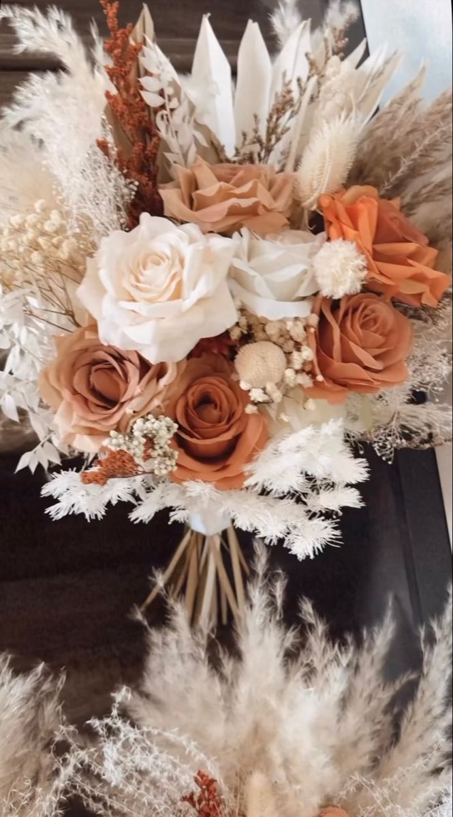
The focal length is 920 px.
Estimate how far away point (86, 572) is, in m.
0.768
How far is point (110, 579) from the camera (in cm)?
77.4
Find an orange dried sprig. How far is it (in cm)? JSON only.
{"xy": [115, 466], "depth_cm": 62.2}
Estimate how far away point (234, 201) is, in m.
0.638
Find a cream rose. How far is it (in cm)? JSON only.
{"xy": [159, 289], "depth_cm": 60.8}
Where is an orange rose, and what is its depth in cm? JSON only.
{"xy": [100, 388], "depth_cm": 63.5}
